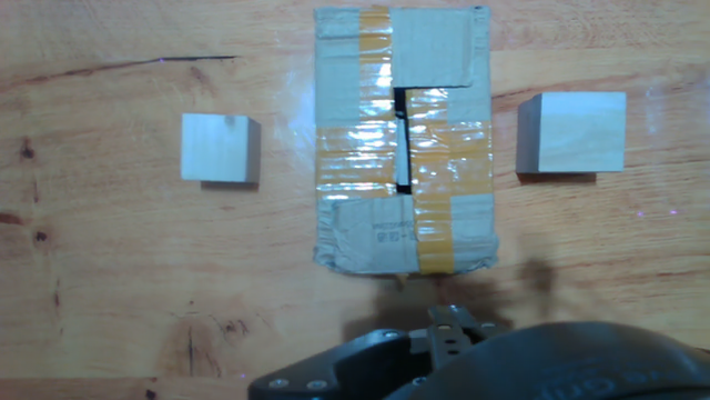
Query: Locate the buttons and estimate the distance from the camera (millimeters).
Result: can't see any buttons
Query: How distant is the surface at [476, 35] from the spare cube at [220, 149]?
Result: about 202 mm
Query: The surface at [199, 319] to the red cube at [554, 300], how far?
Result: red cube not visible
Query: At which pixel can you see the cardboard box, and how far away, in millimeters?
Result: [402, 145], 315 mm
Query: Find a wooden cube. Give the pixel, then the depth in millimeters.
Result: [571, 132], 365 mm
